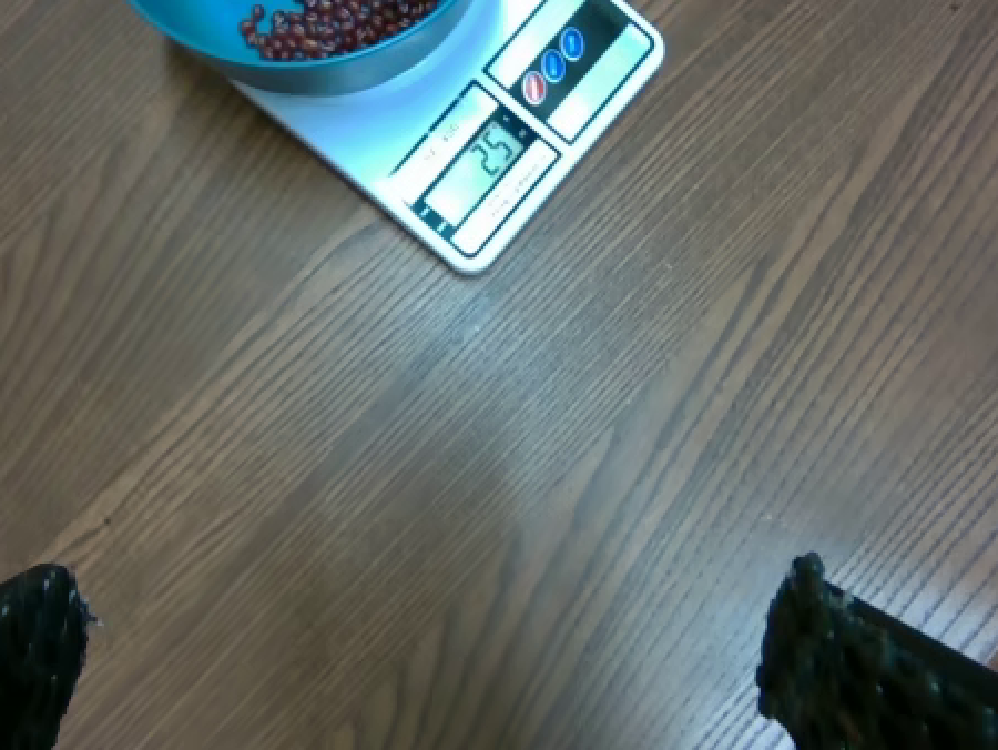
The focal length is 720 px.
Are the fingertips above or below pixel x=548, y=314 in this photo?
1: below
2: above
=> 1
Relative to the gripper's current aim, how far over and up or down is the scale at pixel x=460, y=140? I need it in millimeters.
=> 12 mm right, 12 mm up
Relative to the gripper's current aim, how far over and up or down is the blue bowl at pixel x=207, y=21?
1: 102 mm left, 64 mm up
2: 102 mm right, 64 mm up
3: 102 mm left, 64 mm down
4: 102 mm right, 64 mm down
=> 1
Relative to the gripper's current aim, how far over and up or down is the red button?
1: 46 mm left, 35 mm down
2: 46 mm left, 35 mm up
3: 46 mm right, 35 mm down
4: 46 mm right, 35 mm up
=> 4
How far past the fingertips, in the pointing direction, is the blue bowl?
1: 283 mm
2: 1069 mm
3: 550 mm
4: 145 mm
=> 1
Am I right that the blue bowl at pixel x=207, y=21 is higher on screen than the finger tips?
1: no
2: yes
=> 2
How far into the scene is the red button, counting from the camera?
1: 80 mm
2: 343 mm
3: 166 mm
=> 2
